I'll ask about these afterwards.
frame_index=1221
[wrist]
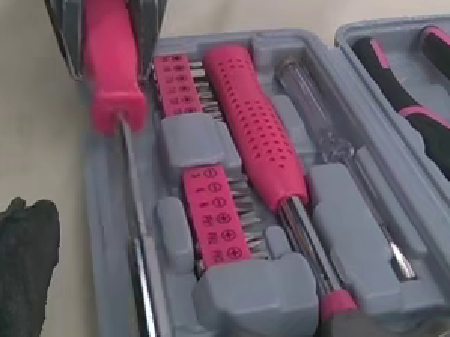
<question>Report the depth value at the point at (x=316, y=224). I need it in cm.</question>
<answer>21.7 centimeters</answer>
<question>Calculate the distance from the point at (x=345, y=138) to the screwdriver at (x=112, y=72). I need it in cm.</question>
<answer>10.2 centimeters</answer>
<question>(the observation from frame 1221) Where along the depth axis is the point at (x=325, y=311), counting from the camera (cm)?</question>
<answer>19.2 centimeters</answer>
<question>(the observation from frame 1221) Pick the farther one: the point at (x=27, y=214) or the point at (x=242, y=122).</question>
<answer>the point at (x=242, y=122)</answer>
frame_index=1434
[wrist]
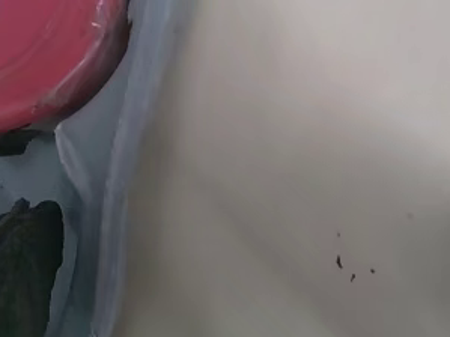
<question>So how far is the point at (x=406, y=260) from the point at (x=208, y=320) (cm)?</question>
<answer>3.7 centimeters</answer>
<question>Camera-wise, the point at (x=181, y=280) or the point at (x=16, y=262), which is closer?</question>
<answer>the point at (x=16, y=262)</answer>
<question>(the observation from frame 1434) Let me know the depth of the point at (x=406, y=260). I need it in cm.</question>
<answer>10.4 centimeters</answer>
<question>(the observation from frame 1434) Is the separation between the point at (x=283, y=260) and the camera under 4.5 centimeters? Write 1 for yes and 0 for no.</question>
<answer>0</answer>
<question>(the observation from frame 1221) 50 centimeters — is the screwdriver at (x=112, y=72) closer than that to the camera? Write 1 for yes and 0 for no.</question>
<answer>1</answer>
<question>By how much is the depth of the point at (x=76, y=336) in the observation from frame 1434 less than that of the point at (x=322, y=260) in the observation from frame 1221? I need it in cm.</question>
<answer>10.2 centimeters</answer>
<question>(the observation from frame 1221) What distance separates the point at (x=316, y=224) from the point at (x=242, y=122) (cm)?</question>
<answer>5.6 centimeters</answer>
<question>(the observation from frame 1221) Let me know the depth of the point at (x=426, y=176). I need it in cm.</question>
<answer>23.3 centimeters</answer>
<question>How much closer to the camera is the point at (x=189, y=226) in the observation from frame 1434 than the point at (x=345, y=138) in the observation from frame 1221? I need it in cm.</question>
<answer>14.7 centimeters</answer>
